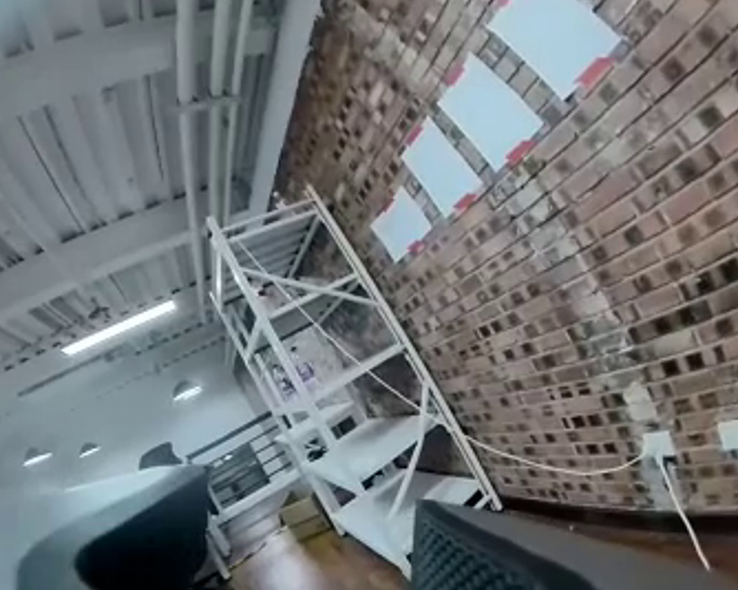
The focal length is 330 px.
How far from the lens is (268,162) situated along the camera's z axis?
7.009ft

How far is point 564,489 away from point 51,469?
613.5cm

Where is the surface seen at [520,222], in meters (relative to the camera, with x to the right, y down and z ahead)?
(0.465, -0.222, 1.008)

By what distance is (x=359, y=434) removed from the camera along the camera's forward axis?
6.847 ft

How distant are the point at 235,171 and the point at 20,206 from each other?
167.8 centimetres

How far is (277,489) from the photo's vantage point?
383.4cm

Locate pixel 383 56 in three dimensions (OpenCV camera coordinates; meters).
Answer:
(0.081, -0.863, 1.096)

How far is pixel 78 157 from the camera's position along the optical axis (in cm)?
155.8

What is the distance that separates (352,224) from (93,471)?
5168mm

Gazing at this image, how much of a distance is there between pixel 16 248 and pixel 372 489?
10.621 ft

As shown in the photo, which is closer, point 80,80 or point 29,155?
point 80,80

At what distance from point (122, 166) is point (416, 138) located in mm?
2036

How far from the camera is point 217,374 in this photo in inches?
185.44

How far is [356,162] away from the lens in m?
1.462

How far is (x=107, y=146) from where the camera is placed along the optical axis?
65.24 inches

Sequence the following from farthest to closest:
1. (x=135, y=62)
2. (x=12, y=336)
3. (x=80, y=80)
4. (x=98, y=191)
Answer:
(x=12, y=336), (x=98, y=191), (x=135, y=62), (x=80, y=80)

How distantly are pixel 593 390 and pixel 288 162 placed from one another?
1871 millimetres

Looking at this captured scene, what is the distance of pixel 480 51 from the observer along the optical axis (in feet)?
2.793

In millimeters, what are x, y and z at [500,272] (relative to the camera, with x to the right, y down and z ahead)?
(446, -76, 1135)

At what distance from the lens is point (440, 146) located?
1.109 m

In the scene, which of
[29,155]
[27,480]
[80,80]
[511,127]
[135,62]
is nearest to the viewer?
[511,127]

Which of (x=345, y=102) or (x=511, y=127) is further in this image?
(x=345, y=102)

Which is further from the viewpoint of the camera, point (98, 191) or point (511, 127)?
point (98, 191)
